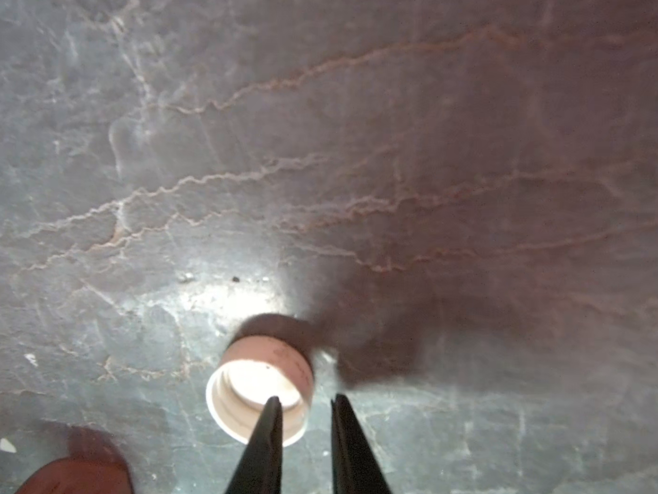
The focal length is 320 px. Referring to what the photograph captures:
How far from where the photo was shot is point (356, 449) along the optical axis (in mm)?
74

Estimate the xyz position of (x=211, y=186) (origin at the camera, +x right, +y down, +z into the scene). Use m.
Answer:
(-0.032, -0.016, 0.084)

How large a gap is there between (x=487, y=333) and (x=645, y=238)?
4.0cm

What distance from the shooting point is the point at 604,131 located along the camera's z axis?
0.073 m

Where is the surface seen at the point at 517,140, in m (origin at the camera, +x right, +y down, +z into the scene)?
(0.042, -0.023, 0.075)

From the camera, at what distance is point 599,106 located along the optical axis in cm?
7.1

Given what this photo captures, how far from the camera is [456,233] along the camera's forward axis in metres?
0.084

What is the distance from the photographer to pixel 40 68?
7.6 centimetres

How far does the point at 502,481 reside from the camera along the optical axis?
11.3cm

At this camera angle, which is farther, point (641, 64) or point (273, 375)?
point (273, 375)

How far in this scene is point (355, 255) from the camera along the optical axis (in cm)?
8.8

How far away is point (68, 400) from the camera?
0.120m

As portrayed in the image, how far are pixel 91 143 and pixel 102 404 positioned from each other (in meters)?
0.095

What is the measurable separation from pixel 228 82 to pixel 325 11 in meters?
0.027

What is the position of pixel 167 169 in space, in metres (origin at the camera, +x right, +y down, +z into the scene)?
(-0.044, -0.020, 0.083)

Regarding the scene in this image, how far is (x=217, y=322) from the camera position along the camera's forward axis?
0.100 meters

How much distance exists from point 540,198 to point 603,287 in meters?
0.028

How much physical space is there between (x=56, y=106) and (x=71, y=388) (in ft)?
0.325

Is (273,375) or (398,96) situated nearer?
(398,96)

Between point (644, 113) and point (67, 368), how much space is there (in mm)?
183
